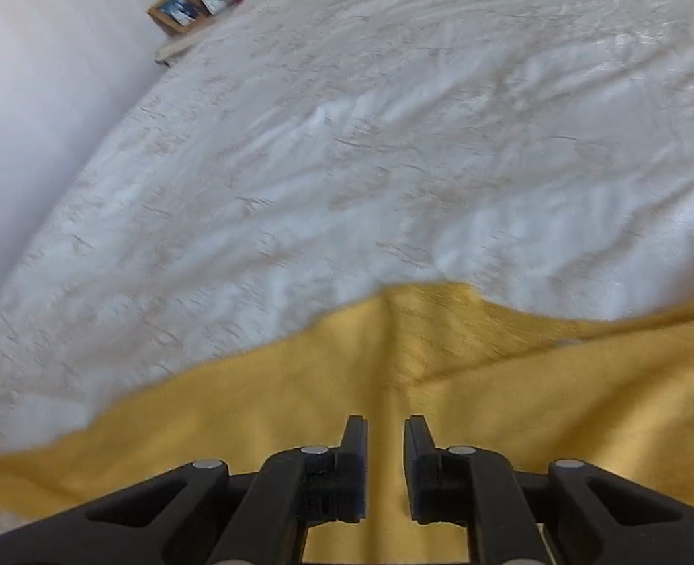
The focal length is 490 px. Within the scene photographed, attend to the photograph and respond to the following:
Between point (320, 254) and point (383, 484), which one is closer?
point (383, 484)

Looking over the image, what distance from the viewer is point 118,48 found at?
139.5cm

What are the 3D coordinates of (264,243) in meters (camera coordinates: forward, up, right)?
(0.415, 0.034, -0.070)

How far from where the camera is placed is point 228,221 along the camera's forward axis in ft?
1.528

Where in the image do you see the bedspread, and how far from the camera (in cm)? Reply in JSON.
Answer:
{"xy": [442, 112], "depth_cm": 42.7}

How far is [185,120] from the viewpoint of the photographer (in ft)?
2.280

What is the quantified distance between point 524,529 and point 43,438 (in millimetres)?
483

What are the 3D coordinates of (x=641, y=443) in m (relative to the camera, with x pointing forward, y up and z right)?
(0.195, -0.075, 0.140)

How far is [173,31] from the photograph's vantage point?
1.540 m

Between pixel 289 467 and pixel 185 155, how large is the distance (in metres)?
0.613

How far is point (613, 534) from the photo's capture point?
5.6 centimetres

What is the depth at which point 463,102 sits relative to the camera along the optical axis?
1.385 ft

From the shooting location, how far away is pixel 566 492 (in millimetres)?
74

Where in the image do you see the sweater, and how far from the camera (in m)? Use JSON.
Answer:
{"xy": [607, 410], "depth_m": 0.213}

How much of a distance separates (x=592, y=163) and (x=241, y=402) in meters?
0.296

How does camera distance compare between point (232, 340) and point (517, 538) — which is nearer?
point (517, 538)

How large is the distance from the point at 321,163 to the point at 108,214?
0.351 metres

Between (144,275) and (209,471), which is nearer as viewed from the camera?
(209,471)

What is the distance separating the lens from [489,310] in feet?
0.919
